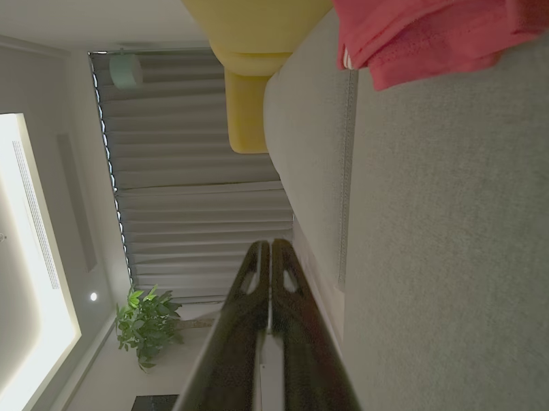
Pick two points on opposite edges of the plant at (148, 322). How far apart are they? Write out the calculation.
True size ~ 69.3 cm
Endpoints: (119, 346), (173, 302)
Apparent size = sqrt((173 - 119)**2 + (346 - 302)**2) = 70 px
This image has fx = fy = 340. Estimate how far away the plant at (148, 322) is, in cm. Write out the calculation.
Distance = focal length * true size / apparent size = 340 * 69.3 / 70 = 336.6 cm
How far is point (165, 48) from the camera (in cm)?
317.5
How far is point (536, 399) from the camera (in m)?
0.13
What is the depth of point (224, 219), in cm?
386.5
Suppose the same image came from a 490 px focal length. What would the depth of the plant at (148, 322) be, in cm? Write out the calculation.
Distance = focal length * true size / apparent size = 490 * 69.3 / 70 = 485.1 cm
